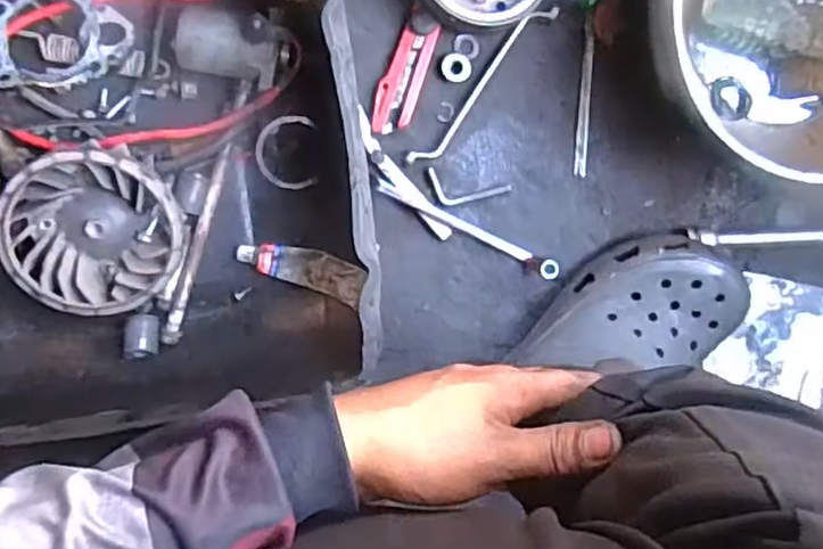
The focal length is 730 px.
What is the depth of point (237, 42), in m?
0.543
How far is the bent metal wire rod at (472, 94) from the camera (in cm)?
62.5
